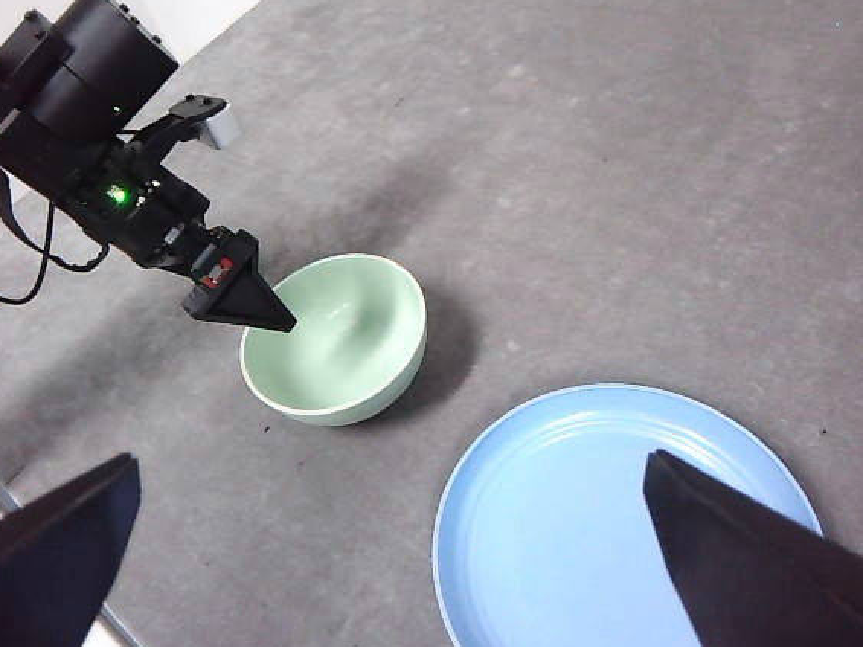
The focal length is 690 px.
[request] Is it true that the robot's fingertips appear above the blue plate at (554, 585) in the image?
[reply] Yes.
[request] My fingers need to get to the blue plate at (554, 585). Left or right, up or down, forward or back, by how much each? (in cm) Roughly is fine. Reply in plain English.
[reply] For the jaws to reach the blue plate, they need to travel 9 centimeters to the right, 21 centimeters down and 20 centimeters forward.
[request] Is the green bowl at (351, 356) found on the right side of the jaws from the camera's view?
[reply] No
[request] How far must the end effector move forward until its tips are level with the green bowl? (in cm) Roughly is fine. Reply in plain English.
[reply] Looking down the gripper's axis, the fingertips are behind the green bowl by 36 centimeters.
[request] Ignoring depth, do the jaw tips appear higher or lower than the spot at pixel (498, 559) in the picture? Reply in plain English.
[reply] The jaw tips are higher in the picture.
